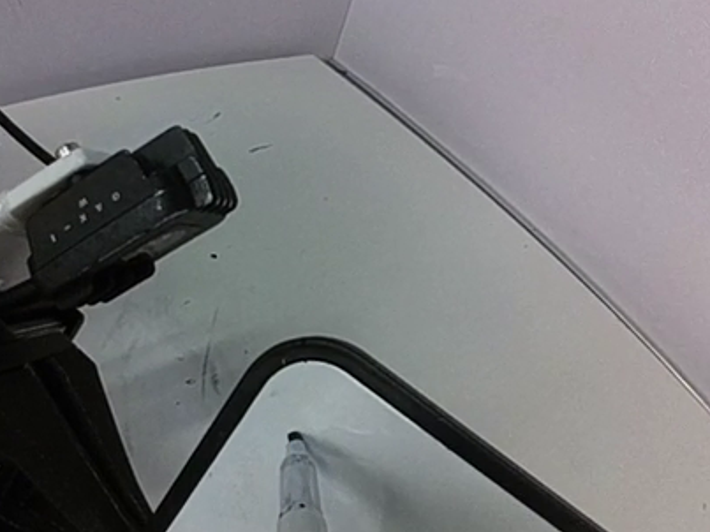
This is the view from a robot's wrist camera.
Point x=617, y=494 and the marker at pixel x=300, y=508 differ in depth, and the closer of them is the marker at pixel x=300, y=508.
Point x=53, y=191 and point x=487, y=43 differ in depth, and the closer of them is point x=53, y=191.
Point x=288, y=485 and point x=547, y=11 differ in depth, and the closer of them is point x=288, y=485.
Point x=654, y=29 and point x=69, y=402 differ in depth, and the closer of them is point x=69, y=402.
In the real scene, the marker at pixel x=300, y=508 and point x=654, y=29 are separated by 53.9 cm, point to point.
